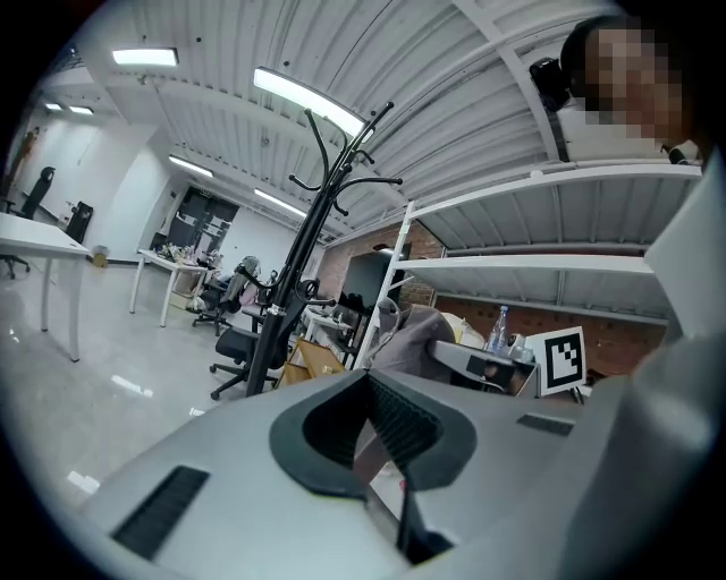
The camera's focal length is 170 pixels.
Query: Can you tell me whether pixel x=280, y=262 or pixel x=311, y=161 is closer to the camera?
Result: pixel x=311, y=161
Query: Could you check which is nearer to the camera, pixel x=320, y=308 or pixel x=379, y=160?
Result: pixel x=379, y=160
Query: Pixel x=398, y=152 is how far from pixel x=369, y=216? A rough figure will do. Spell it out.
Result: one hundred sixty-eight centimetres
Query: How much distance separates the camera from pixel x=412, y=156? A rough figure will do. Spell it out.
Result: one hundred sixty-eight centimetres
Query: Of the two, pixel x=369, y=216 and pixel x=398, y=152, which one is farther back?
Result: pixel x=369, y=216
